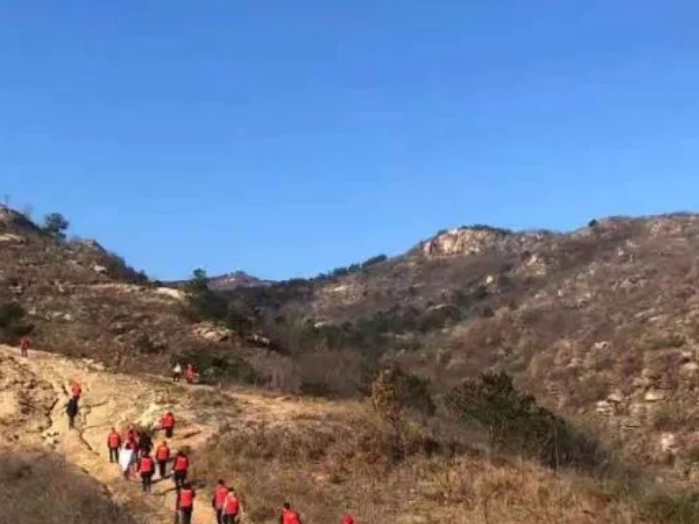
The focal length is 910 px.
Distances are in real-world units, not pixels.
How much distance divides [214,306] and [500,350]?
69.9 feet

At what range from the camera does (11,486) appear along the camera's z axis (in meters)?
20.4

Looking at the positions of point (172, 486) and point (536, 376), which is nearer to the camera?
point (172, 486)

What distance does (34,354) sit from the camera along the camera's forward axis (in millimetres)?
46629

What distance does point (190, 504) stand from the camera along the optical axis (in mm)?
19932

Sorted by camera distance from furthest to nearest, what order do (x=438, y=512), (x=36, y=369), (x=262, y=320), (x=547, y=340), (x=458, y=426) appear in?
(x=262, y=320) > (x=547, y=340) > (x=36, y=369) > (x=458, y=426) > (x=438, y=512)

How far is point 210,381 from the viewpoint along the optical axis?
144ft

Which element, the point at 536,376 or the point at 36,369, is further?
the point at 536,376

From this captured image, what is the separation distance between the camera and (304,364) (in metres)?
52.9

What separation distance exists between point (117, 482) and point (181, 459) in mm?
3900

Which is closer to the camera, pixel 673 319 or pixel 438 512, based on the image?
pixel 438 512

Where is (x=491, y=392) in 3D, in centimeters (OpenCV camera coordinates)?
(503, 474, 3289)

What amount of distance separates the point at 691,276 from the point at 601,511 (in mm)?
43808

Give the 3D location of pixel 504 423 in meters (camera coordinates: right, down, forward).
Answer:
(5.23, 5.56, 31.15)

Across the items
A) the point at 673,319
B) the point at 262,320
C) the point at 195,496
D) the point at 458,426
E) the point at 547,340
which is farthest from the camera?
the point at 262,320

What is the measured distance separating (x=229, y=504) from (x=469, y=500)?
5510 mm

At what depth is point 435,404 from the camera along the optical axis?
3764 centimetres

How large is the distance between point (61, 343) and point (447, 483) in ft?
130

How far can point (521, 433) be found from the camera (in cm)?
3075

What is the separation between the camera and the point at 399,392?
3515 cm

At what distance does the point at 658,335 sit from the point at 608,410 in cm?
738

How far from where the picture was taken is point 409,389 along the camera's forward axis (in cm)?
3620

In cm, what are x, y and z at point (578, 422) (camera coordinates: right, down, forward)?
(994, 710, 4042)
